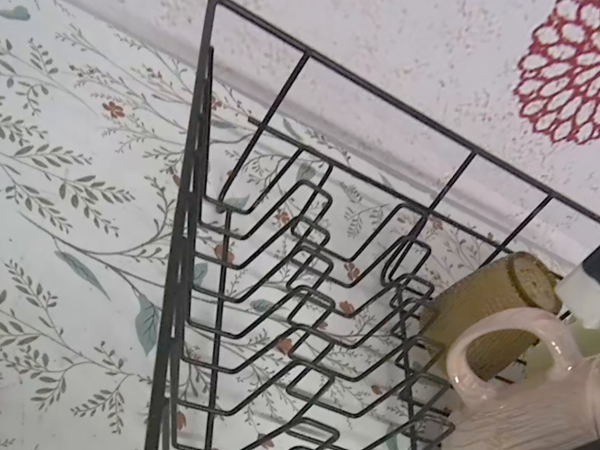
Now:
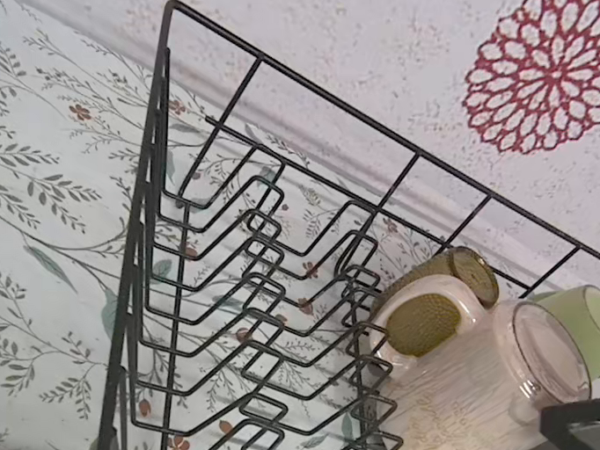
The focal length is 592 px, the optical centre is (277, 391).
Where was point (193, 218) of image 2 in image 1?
[234, 224]
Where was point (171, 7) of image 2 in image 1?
[215, 2]
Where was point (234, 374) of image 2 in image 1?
[279, 391]
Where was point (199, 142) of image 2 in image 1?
[236, 140]
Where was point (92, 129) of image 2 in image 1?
[126, 127]
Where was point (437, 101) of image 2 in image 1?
[487, 90]
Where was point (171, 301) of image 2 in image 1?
[212, 312]
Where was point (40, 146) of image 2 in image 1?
[73, 146]
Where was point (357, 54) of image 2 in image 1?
[402, 41]
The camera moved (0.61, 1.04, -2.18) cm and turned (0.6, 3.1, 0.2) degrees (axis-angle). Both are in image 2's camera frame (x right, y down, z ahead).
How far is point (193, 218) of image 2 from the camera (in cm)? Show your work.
Same point in image 1: (234, 224)
Lens distortion: small, but non-square pixels can throw off triangulation
Depth: about 46.1 cm
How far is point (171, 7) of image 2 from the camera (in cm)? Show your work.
Same point in image 1: (215, 2)
Lens distortion: small, but non-square pixels can throw off triangulation
Depth: about 36.0 cm
